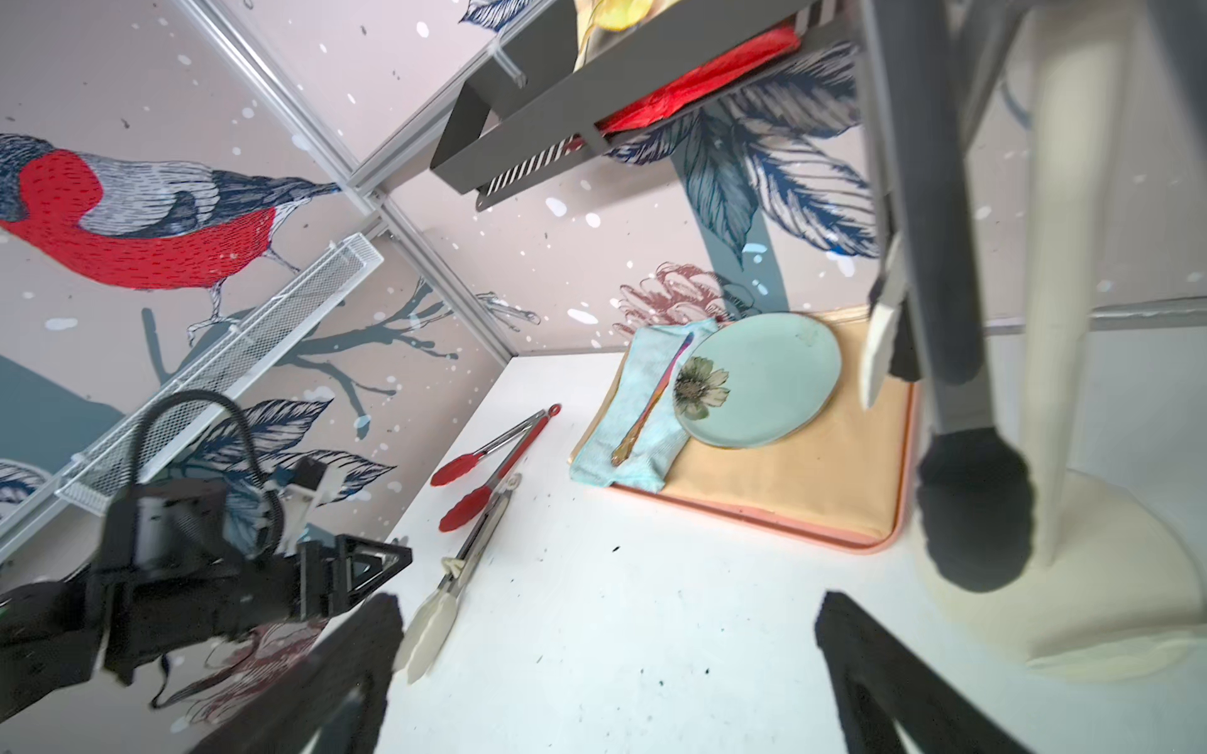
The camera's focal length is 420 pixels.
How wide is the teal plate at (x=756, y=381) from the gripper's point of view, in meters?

Around 0.195 m, I'd say.

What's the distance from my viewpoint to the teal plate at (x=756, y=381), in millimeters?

Close to 512 mm.

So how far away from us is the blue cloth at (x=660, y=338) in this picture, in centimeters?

It's 65.6 cm away.

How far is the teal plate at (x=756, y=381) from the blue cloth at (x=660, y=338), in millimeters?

Just about 183 mm.

